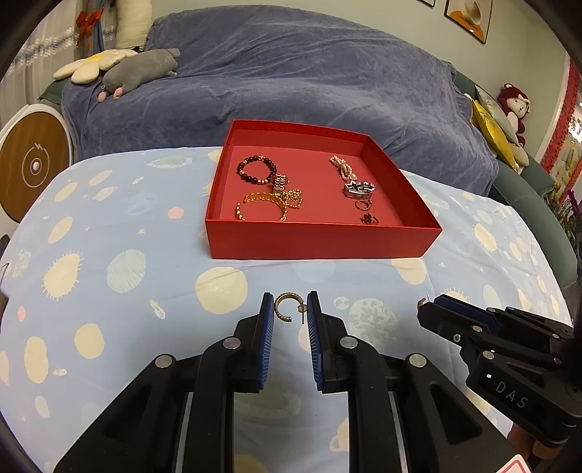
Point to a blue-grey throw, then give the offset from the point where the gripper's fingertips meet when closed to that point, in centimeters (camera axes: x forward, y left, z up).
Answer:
(291,84), offset (62.6, 0.3, 69.3)

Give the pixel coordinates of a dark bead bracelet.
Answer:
(255, 169)

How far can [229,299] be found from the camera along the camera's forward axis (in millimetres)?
178

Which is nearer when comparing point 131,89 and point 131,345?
point 131,345

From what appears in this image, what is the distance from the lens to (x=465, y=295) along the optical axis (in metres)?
0.216

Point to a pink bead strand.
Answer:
(342, 167)

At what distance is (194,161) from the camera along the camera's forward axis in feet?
0.999

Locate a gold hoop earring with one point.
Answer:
(286, 306)

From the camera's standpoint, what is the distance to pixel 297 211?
263 mm

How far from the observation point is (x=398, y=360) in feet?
0.238

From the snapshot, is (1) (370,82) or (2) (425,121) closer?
(2) (425,121)

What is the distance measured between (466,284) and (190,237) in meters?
0.337

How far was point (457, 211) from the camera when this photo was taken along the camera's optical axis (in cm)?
33.7

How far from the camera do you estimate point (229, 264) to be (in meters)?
0.200

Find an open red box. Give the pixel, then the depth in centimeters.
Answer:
[317,242], 19.8 centimeters

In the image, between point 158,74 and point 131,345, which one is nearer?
point 131,345

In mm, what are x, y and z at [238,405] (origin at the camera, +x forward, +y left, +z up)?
(124, 37, -111)

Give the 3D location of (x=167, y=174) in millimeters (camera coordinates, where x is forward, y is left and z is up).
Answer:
(274, 176, 99)

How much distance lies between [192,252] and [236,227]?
62 mm

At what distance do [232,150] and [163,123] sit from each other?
57.9cm

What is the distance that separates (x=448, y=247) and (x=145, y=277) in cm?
37.0

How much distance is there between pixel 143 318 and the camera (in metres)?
0.150
